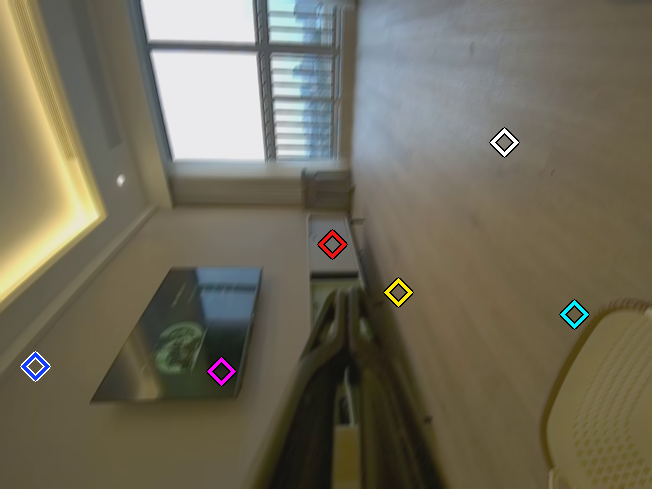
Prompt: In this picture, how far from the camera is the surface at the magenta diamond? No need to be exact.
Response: 6 feet

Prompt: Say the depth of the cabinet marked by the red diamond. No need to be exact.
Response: 8 feet

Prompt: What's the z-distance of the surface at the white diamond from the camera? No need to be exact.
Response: 3 feet

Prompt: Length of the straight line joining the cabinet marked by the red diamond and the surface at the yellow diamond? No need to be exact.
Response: 2 feet

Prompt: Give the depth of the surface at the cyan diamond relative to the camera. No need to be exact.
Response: 2 feet

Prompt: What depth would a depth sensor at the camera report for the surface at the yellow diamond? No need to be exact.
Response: 6 feet

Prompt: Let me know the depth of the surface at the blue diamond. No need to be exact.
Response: 7 feet

